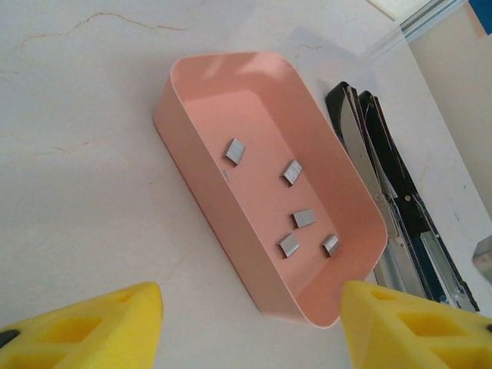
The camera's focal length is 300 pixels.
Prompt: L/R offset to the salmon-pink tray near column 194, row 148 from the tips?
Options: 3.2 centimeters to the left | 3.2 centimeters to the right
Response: 3.2 centimeters to the left

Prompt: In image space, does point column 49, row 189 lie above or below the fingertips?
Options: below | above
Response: above

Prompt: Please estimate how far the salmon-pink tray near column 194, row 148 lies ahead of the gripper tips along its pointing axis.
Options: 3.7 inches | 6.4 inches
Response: 3.7 inches

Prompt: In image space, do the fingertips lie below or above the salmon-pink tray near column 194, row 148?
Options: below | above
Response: below

